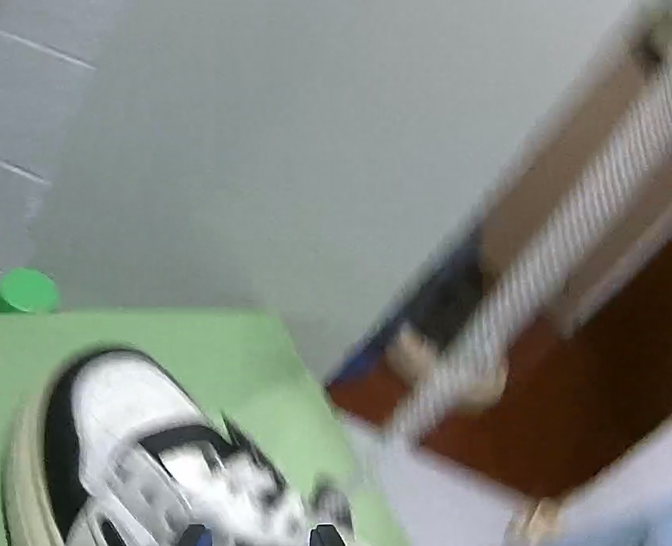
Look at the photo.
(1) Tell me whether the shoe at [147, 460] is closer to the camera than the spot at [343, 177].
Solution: Yes.
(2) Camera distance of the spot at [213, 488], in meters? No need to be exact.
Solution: I'd say 0.20m.
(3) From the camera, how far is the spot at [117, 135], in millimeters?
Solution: Roughly 396mm from the viewpoint.
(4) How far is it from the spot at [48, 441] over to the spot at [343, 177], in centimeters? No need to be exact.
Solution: The distance is about 27cm.
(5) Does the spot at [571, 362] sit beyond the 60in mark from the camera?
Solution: Yes.
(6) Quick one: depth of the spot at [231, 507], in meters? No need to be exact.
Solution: Maybe 0.20m.
